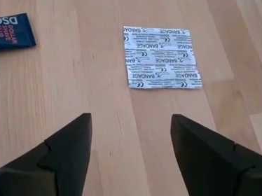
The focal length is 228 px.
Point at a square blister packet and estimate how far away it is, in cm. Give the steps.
Position in the image: (162, 57)
Endpoints: (125, 57), (195, 57)
Apparent size = 195 - 125 = 70 px
True size: about 9.0 cm
Distance from the camera = focal length * true size / apparent size = 228 * 9.0 / 70 = 29.3 cm
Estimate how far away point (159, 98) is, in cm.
26.3
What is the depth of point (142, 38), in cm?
28.6
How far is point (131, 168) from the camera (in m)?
0.232
